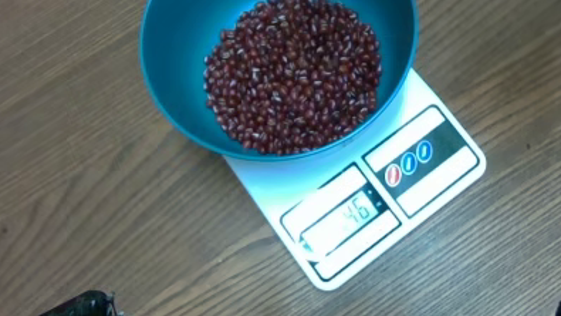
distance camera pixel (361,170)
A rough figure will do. About 33 cm
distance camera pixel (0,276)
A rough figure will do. About 38 cm
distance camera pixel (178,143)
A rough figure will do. About 38 cm
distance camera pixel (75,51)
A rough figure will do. About 43 cm
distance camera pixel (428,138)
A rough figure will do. About 33 cm
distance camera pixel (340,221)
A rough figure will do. About 32 cm
